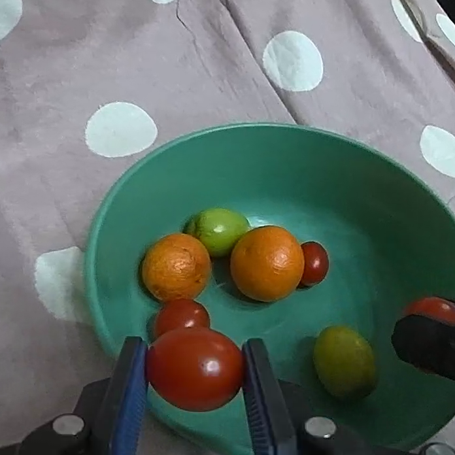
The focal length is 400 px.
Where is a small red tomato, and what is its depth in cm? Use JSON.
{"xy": [316, 260], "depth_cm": 25.0}
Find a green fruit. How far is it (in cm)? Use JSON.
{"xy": [345, 360], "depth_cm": 19.7}
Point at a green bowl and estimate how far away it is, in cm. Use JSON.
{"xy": [395, 245], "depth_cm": 24.7}
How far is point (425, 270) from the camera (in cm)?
22.3
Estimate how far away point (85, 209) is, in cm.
29.7
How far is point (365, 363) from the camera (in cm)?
19.5
